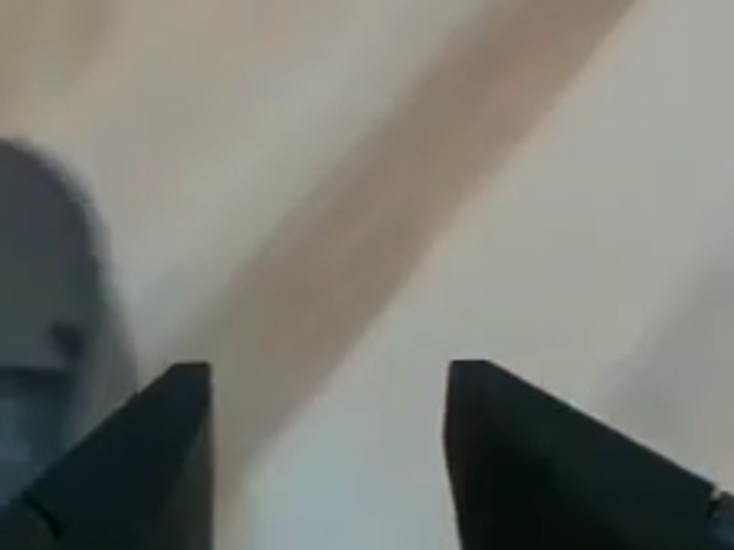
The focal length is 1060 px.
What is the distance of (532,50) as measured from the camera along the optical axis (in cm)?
24.3

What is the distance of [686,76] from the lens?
9.43 inches

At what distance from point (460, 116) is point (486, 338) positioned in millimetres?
52

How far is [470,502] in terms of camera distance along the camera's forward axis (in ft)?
0.33

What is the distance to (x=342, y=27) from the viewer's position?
0.812ft

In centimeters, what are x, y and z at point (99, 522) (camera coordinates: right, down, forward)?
(-1.8, 1.6, 7.0)

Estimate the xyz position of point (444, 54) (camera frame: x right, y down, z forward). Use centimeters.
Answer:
(1.7, -5.0, 24.4)

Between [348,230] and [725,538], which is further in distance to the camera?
[348,230]

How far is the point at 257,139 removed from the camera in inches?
9.29

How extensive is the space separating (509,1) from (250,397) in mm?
111

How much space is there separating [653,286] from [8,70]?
0.15 metres

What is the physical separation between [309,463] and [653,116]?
105 mm

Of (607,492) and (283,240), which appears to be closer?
(607,492)

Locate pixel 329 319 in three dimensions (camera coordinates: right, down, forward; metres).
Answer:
(-0.008, 0.009, 0.218)

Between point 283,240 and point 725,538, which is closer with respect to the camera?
point 725,538

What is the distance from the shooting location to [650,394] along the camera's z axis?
0.21 metres

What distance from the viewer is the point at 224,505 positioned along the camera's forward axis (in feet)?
0.67

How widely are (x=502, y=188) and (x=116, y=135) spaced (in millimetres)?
87

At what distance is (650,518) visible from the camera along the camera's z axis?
7.5cm

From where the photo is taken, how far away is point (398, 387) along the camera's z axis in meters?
0.21

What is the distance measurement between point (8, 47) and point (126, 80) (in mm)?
33
